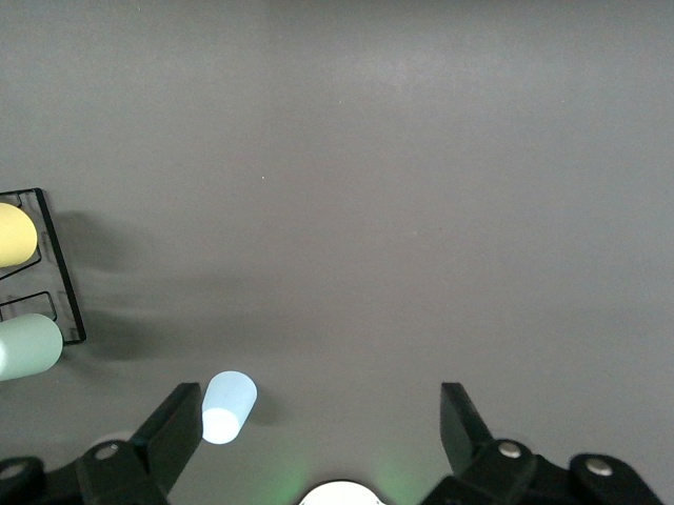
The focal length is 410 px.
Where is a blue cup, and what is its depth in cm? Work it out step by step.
Position in the image: (230, 406)
Edge pixels: (207, 441), (242, 373)
Span in the image = √((242 − 207)² + (441 − 373)²) = 76 px
Actual span ≈ 10.8 cm
Depth = focal length × actual span ÷ span in the image = 410 × 10.8 ÷ 76 = 58.3 cm
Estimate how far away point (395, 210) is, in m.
0.565
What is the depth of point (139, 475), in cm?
9.3
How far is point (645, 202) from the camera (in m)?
0.573
